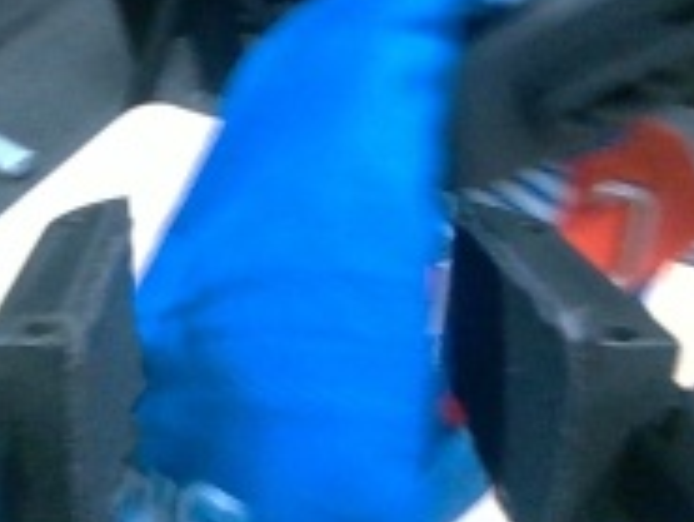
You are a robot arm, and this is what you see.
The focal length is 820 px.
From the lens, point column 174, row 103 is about 1.64 m away.
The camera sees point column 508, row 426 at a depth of 0.10 m.
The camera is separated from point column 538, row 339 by 0.09 m.
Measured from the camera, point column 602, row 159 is 0.13 m away.
